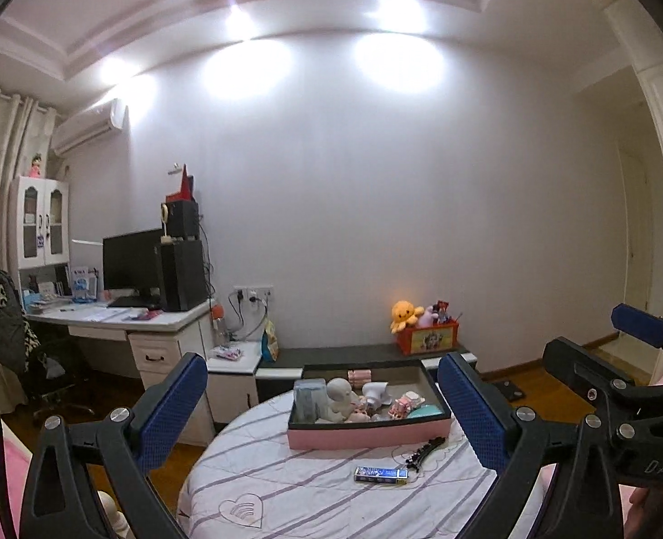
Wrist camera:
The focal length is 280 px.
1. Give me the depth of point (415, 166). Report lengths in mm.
about 1544 mm
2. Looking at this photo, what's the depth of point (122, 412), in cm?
about 6.0 cm
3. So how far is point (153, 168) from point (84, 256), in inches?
about 36.7 in
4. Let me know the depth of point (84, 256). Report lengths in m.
about 1.544 m
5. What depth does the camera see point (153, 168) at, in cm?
about 150.2 cm
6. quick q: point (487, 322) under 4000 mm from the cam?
yes
